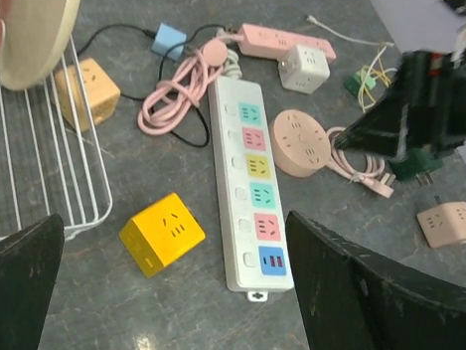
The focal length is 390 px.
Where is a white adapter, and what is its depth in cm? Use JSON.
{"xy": [303, 71], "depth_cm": 60.9}
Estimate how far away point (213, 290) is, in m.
0.45
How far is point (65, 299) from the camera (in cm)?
38.6
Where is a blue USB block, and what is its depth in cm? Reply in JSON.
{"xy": [168, 36], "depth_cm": 56.7}
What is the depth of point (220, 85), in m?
0.56
